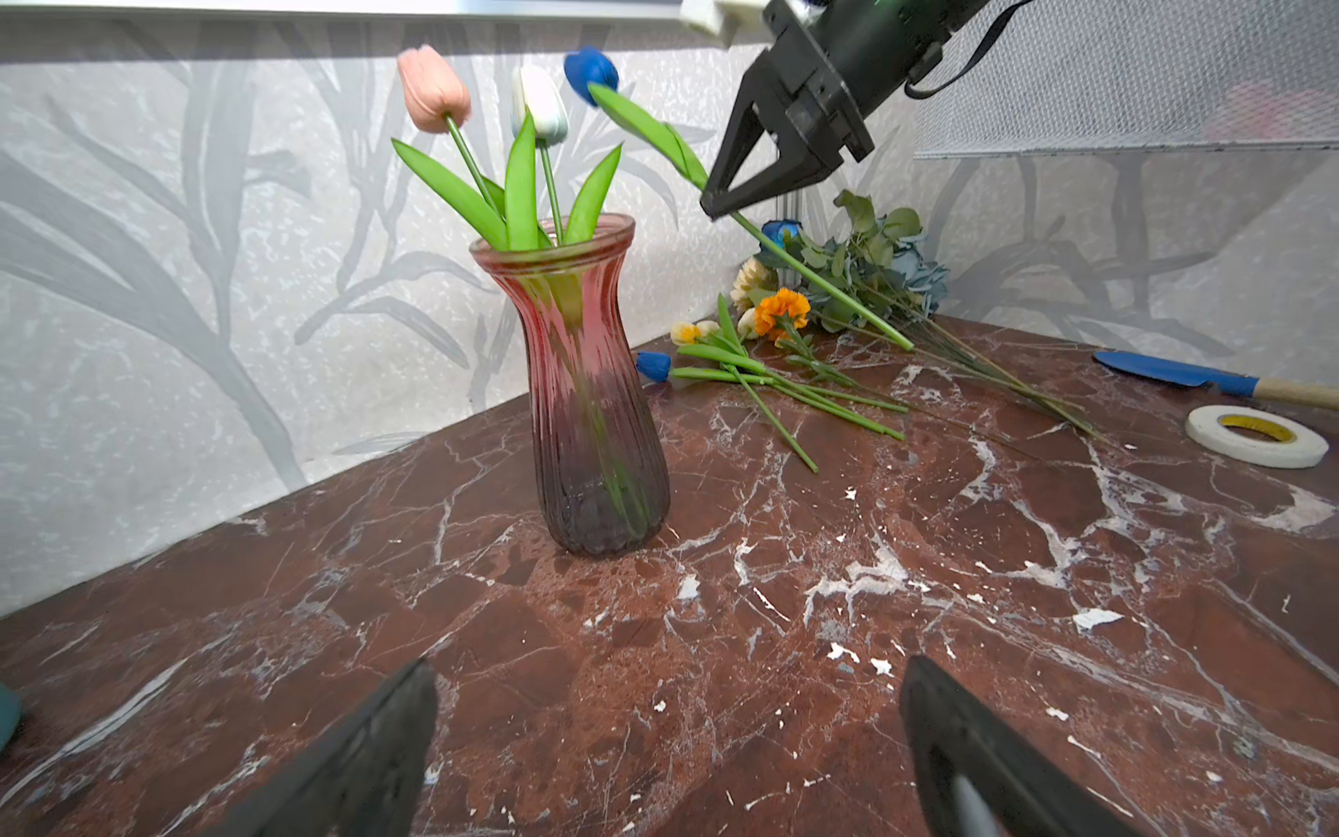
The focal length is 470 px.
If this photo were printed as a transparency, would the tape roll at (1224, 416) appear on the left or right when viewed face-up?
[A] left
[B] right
B
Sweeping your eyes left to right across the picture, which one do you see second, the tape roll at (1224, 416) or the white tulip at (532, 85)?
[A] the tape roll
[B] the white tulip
A
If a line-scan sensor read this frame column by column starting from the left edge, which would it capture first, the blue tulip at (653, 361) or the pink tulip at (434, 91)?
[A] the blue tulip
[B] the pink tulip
B
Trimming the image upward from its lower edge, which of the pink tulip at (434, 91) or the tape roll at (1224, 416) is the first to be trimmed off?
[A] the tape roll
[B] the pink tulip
A
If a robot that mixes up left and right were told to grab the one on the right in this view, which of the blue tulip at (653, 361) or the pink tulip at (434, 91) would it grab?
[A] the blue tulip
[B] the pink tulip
B
